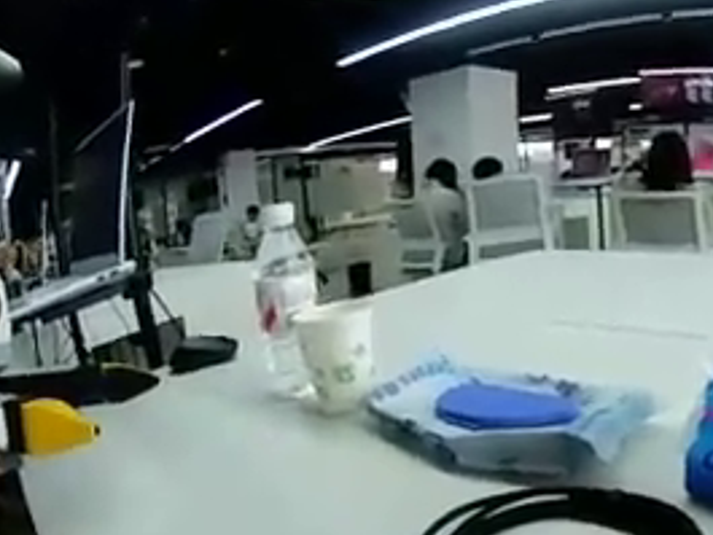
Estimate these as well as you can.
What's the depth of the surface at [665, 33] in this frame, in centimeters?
463.3 cm.

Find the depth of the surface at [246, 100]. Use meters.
I'd say 5.773 m.

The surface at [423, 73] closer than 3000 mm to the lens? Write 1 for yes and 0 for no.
0

